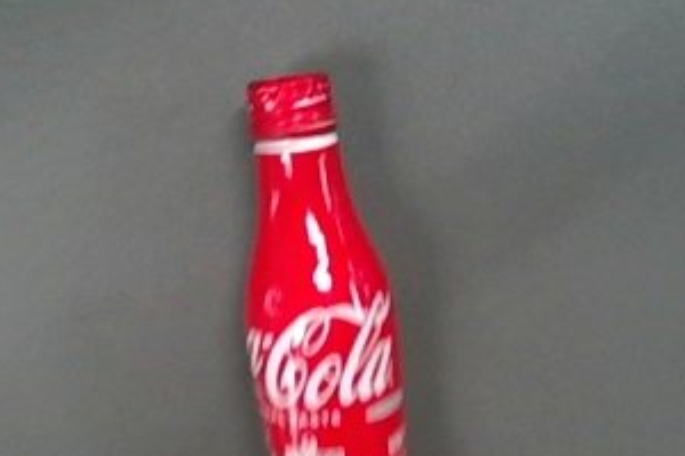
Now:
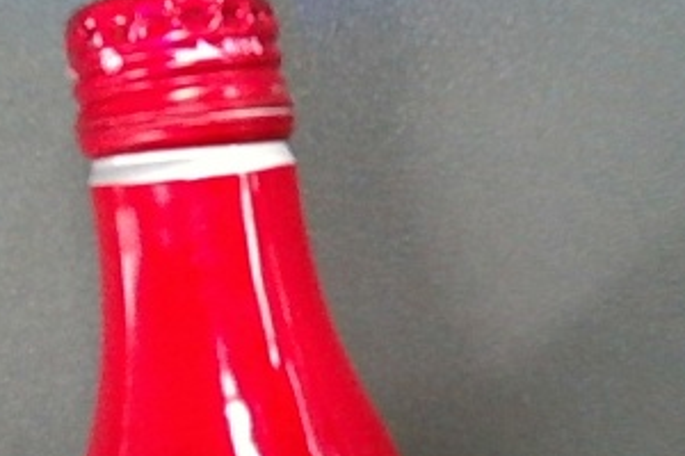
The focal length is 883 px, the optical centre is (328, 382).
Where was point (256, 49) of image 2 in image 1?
[324, 98]
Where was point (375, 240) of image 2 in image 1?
[369, 179]
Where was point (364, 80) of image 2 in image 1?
[365, 106]
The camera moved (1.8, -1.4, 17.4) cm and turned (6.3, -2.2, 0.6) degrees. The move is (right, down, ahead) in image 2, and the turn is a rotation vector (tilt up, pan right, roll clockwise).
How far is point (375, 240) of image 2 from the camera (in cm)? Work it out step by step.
Same point in image 1: (369, 179)
Lens distortion: small
Corrected for the turn = (369, 179) rotated by (-6.3, 2.2, -0.6) degrees = (400, 278)
Shift in y = 278 - 240 = 38 px
Pixels from centre = 278 - 382 = -104 px
Depth = (focal length × move down - pixels from centre × move ahead) / shift = (883 × (-1.4) - (-104) × 17.4) / 38 = (-1236.2 - (-1809.6)) / 38 = 573.4 / 38 = 15.1 cm
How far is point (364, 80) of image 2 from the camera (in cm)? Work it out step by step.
Same point in image 1: (365, 106)
Lens distortion: small
Corrected for the turn = (365, 106) rotated by (-6.3, 2.2, -0.6) degrees = (395, 208)
Shift in y = 208 - 80 = 128 px
Pixels from centre = 208 - 382 = -174 px
Depth = (focal length × move down - pixels from centre × move ahead) / shift = (883 × (-1.4) - (-174) × 17.4) / 128 = (-1236.2 - (-3027.6)) / 128 = 1791.4 / 128 = 14.0 cm
